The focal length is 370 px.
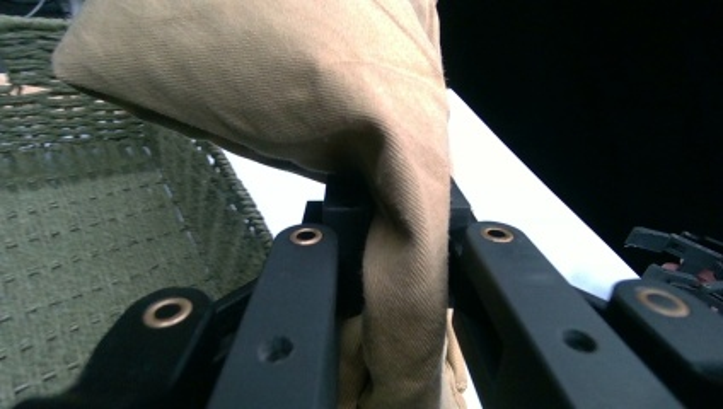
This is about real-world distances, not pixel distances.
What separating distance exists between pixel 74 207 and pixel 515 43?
41.88 inches

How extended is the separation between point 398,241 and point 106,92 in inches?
2.99

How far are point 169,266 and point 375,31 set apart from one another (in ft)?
0.88

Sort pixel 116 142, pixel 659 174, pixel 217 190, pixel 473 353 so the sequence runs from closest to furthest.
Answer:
pixel 473 353
pixel 217 190
pixel 116 142
pixel 659 174

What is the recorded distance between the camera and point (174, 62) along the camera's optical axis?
0.262ft

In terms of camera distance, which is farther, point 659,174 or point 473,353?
point 659,174

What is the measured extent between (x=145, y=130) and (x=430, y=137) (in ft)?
1.09

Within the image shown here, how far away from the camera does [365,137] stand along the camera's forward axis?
0.08 meters

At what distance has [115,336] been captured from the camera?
0.183 ft

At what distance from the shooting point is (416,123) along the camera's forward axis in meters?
0.08

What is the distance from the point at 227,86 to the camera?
0.08m

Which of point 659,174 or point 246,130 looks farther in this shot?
point 659,174

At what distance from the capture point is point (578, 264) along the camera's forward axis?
521 millimetres

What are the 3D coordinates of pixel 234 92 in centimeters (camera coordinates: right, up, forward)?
(-2.8, 2.5, 8.2)

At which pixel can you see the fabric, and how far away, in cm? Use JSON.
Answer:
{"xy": [401, 256], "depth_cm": 7.9}

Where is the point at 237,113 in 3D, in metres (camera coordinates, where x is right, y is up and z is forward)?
(-0.028, 0.021, 0.084)

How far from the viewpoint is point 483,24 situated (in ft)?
3.50

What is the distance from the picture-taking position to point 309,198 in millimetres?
396
